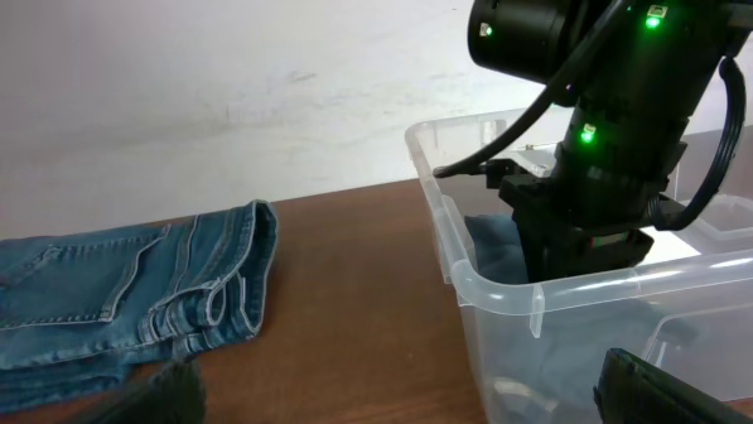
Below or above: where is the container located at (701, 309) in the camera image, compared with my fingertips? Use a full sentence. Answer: In the camera image, the container located at (701, 309) is above the fingertips.
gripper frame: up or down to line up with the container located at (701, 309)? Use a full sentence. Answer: In the gripper frame, pointing straight at the container located at (701, 309) requires the gripper to move down.
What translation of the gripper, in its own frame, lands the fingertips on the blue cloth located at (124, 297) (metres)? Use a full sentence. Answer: The fingertips will meet the blue cloth located at (124, 297) after a gripper-frame move of 0.255 meters left, 0.146 meters down and 0.231 meters forward.
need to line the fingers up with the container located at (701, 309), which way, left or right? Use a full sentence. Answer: To reach the container, the hand has to go right.
